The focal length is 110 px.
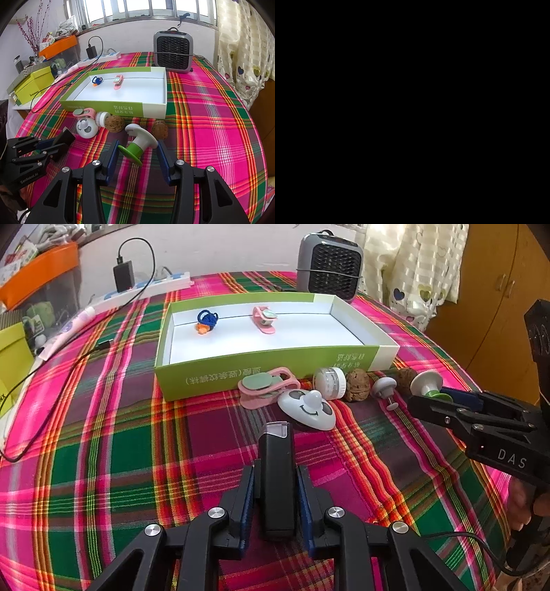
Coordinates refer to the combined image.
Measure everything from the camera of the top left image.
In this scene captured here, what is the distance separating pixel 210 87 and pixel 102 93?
0.959ft

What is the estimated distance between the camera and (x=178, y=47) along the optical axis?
22.7 cm

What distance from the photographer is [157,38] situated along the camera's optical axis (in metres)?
0.233

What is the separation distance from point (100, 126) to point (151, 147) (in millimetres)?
100

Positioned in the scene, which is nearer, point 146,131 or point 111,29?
point 146,131

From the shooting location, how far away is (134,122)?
0.178 metres

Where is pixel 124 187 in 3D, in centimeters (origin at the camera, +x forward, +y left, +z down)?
(11.2, 1.6, 9.1)

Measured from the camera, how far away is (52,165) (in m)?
0.132

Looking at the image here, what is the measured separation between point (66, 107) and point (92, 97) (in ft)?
0.229

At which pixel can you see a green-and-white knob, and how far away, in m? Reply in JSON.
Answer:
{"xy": [139, 144], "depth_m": 0.105}

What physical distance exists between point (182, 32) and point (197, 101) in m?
0.191

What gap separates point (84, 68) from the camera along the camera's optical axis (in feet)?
1.463

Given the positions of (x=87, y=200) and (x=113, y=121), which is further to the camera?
(x=113, y=121)

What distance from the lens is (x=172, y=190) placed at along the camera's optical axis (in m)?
0.101

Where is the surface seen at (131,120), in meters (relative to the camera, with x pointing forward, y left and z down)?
(0.181, 0.008, 0.008)

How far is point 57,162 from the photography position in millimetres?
138

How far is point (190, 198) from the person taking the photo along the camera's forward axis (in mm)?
40

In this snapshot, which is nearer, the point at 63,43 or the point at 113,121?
the point at 113,121
